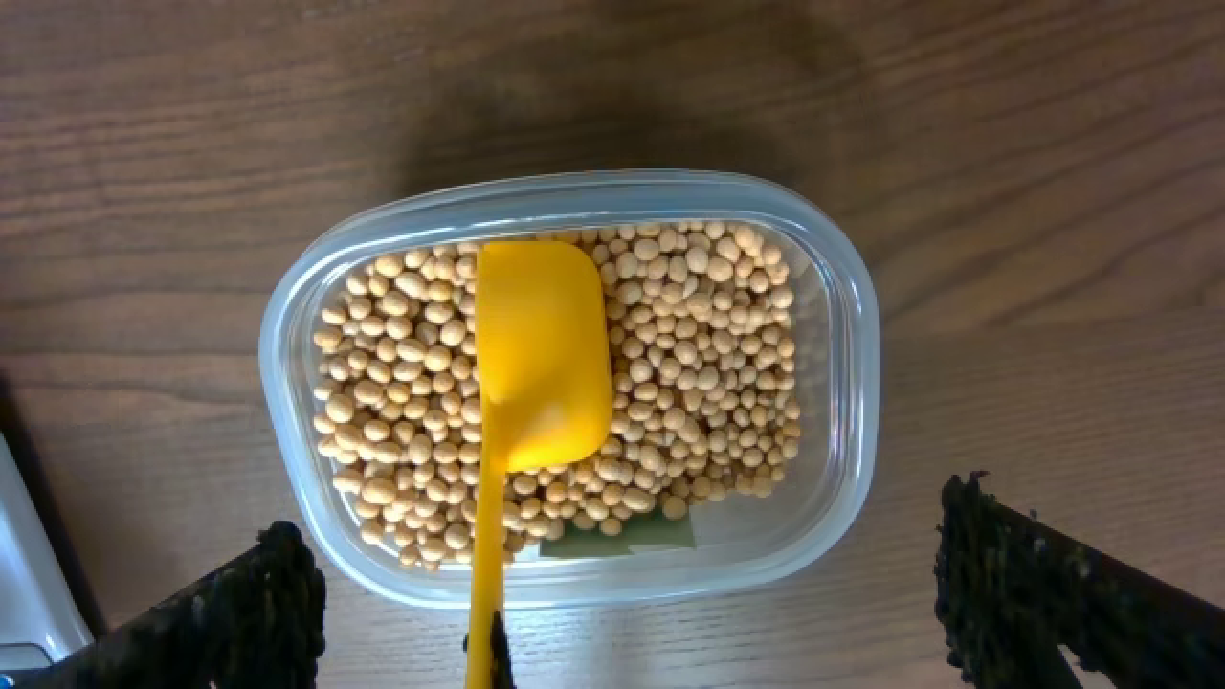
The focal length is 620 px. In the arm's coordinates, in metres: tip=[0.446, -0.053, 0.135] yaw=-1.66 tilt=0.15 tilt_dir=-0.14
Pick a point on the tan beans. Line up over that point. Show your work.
Tan beans: at (690, 364)
Where the gripper would land: (606, 403)
Error right in the image ~ 0.026 m
Error up in the image ~ 0.002 m
Image right, in the arm's axes = (cos(yaw), sin(yaw)) = (cos(-1.66), sin(-1.66)) = (-0.089, -0.996)
Image up, in the arm's axes = (-sin(yaw), cos(yaw)) = (0.996, -0.089)
Move = error right * image right + error up * image up = 0.026 * (-0.089, -0.996) + 0.002 * (0.996, -0.089) = (0.000, -0.026) m
New position = tip + move = (0.446, -0.053) + (0.000, -0.026) = (0.446, -0.079) m
Distance to move = sqrt(0.000**2 + (-0.026)**2) = 0.026 m
Lined up to begin with (within 0.02 m)? 0.026 >= 0.02, so no
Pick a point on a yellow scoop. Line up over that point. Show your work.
Yellow scoop: at (540, 355)
Where the gripper would land: (606, 403)
Error right in the image ~ -0.015 m
Error up in the image ~ 0.014 m
Image right, in the arm's axes = (cos(yaw), sin(yaw)) = (cos(-1.66), sin(-1.66)) = (-0.089, -0.996)
Image up, in the arm's axes = (-sin(yaw), cos(yaw)) = (0.996, -0.089)
Move = error right * image right + error up * image up = -0.015 * (-0.089, -0.996) + 0.014 * (0.996, -0.089) = (0.015, 0.014) m
New position = tip + move = (0.446, -0.053) + (0.015, 0.014) = (0.461, -0.039) m
Distance to move = sqrt(0.015**2 + 0.014**2) = 0.021 m
Lined up to begin with (within 0.02 m)? 0.021 >= 0.02, so no
